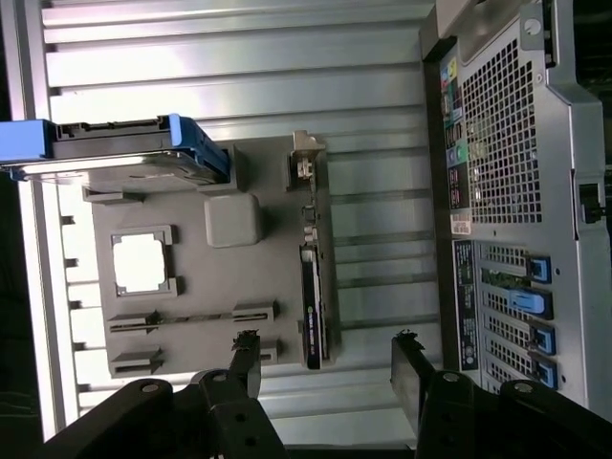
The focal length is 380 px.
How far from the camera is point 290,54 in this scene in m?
0.347

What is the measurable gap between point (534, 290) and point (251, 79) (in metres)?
0.285

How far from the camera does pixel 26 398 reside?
120.6cm

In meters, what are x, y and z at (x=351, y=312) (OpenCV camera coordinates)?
(0.044, 0.073, 0.355)

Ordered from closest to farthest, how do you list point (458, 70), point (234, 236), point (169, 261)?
point (234, 236)
point (458, 70)
point (169, 261)

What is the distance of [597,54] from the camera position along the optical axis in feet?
1.083

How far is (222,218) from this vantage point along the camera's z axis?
205 mm

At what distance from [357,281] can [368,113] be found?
0.157 metres

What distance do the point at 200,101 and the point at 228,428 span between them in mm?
325

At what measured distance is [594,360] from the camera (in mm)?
187

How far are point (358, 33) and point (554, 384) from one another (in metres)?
0.316

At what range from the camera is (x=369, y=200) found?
1.152 ft

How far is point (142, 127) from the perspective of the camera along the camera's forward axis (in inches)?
7.66

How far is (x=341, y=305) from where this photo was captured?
355mm

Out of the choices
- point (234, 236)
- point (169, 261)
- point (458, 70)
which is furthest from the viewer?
point (169, 261)

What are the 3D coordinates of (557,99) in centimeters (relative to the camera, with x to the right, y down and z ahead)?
(12.9, -6.9, 19.1)

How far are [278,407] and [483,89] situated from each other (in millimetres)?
321

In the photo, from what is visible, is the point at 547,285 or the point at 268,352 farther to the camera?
the point at 268,352

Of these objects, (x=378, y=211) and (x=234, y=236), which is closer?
(x=234, y=236)

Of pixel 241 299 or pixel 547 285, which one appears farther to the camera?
pixel 241 299

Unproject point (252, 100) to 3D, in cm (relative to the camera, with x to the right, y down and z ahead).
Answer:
(-4.8, -12.4, 34.8)

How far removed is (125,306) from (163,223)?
0.274 feet

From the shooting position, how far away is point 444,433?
77 mm
